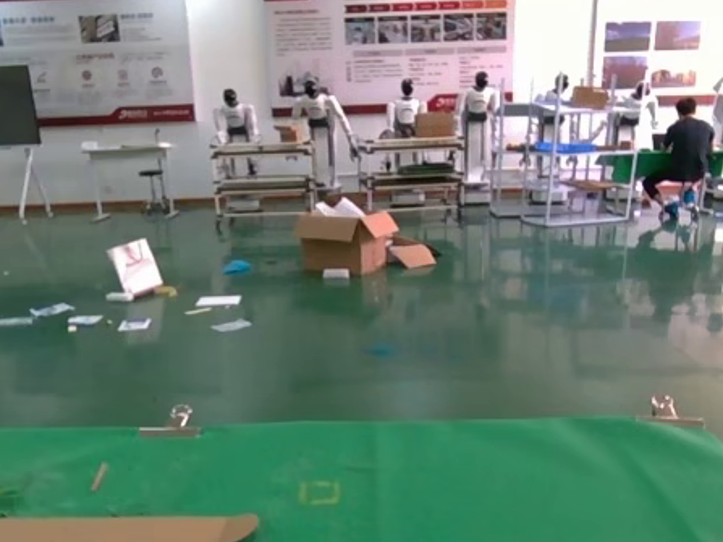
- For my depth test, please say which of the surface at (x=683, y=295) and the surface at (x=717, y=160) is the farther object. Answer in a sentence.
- The farther one is the surface at (x=717, y=160).
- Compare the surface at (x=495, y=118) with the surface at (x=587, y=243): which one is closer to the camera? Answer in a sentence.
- That's the surface at (x=587, y=243).
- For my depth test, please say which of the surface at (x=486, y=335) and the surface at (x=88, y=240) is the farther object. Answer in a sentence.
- The surface at (x=88, y=240) lies farther out.
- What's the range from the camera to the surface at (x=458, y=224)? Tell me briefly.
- Close to 645 cm.
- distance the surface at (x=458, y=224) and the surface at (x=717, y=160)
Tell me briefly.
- Straight line: 274 cm.
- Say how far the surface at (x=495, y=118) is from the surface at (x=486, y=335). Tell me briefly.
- About 418 cm, straight-line.
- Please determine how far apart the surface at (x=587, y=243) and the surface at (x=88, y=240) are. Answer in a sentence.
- It's about 461 cm.
